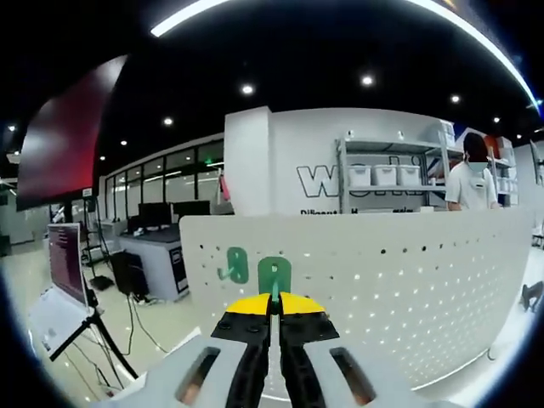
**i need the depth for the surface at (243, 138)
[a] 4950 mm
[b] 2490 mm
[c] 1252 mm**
b

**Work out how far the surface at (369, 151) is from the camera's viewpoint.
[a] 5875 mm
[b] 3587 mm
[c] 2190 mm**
c

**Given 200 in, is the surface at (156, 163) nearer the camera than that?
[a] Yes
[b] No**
a

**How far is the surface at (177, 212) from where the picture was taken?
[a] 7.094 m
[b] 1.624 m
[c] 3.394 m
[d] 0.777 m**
c

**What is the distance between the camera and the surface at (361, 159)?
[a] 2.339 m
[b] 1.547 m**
a

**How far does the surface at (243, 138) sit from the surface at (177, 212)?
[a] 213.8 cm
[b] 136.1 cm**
a

